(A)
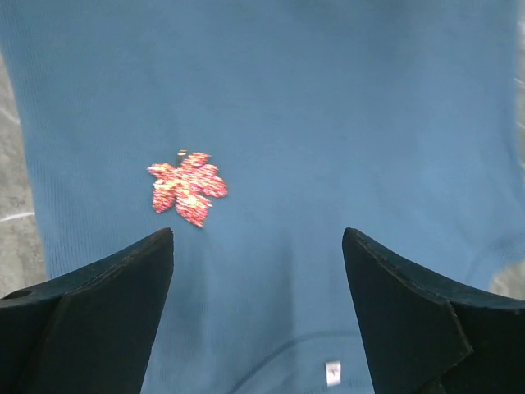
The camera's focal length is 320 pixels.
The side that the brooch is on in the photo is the left.
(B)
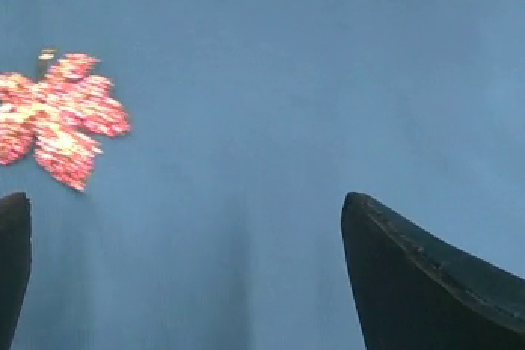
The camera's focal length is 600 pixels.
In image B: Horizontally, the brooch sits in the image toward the left.
